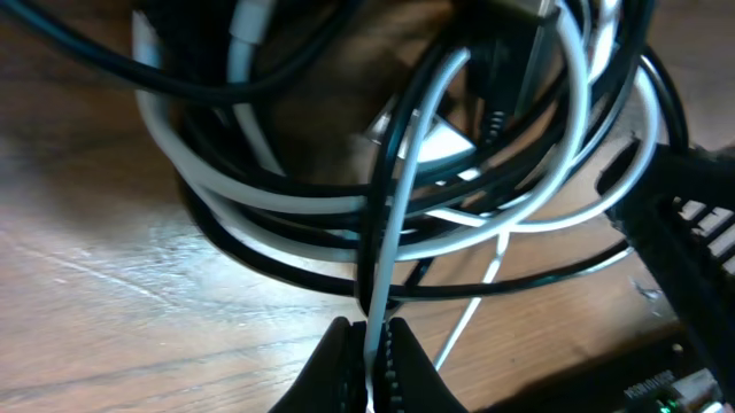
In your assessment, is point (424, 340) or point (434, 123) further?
point (424, 340)

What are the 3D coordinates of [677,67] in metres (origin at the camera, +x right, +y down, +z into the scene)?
(0.098, -0.045, 0.118)

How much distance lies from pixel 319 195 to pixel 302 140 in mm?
18

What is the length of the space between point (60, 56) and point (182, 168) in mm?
26

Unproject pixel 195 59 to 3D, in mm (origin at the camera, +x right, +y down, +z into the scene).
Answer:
(-31, -26, 65)

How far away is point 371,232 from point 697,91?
0.435ft

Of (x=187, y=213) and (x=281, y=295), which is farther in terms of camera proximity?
(x=281, y=295)

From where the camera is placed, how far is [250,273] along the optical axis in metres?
0.103

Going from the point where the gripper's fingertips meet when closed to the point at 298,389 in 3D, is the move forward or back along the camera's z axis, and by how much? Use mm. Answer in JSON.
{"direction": "back", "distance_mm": 35}

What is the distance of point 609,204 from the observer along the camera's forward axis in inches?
4.12

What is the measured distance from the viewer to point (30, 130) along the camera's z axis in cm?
6.6

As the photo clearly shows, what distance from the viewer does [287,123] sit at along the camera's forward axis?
0.272 feet

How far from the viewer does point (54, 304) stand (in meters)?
0.087

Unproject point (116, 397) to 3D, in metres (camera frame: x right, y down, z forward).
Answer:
(-0.077, 0.058, 0.112)

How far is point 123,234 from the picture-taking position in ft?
0.274

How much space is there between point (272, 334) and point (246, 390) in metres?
0.030

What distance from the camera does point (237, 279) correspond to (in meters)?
0.103

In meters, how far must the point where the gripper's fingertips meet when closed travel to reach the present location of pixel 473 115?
0.065

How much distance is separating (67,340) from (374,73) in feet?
0.333

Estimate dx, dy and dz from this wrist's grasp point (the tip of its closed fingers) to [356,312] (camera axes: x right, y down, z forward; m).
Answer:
(-0.004, 0.003, 0.035)

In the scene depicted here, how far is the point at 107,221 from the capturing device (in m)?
0.081

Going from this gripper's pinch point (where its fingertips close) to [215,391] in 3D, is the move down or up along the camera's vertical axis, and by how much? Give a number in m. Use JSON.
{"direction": "down", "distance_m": 0.029}

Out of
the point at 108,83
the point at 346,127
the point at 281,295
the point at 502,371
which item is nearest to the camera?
the point at 108,83

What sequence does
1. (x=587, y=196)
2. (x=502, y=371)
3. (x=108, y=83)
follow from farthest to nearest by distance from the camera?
(x=502, y=371) → (x=587, y=196) → (x=108, y=83)

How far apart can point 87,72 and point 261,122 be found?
3.0cm

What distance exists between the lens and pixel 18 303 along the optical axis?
8.4 cm
